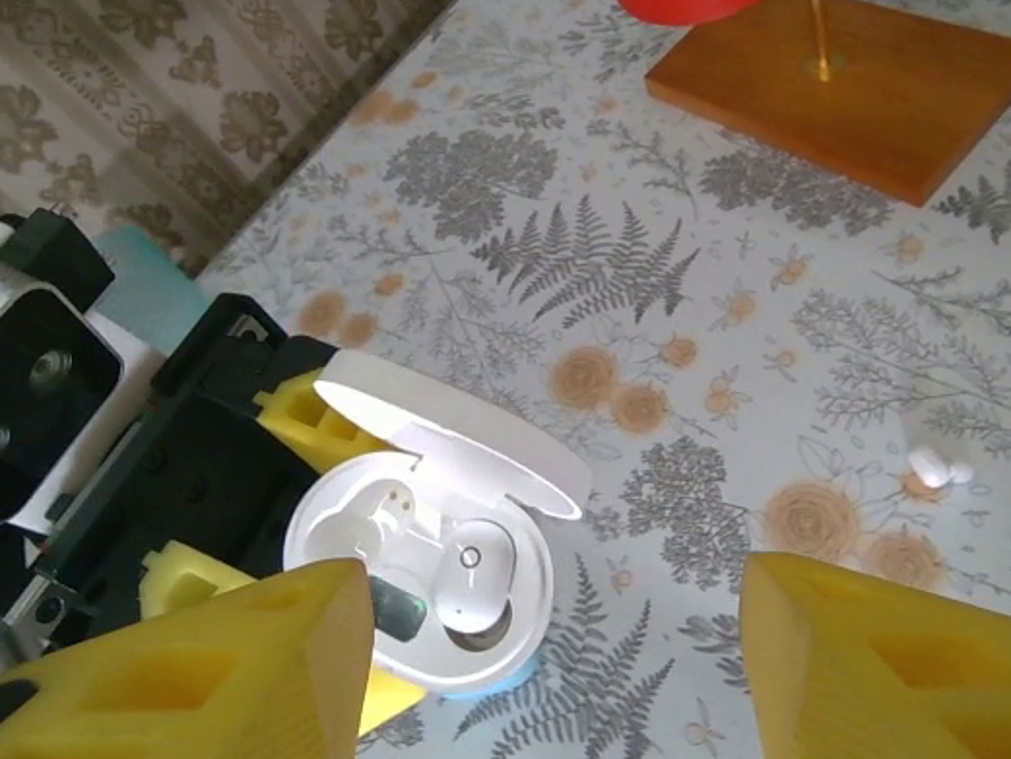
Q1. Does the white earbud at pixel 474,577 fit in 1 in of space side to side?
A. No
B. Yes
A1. B. Yes

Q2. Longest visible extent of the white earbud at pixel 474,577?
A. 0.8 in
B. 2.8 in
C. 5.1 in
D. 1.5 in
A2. A. 0.8 in

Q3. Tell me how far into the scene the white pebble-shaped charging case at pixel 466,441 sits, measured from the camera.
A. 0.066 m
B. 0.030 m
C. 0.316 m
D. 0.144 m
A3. D. 0.144 m

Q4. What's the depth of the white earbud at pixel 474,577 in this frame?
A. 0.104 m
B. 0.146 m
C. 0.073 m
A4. B. 0.146 m

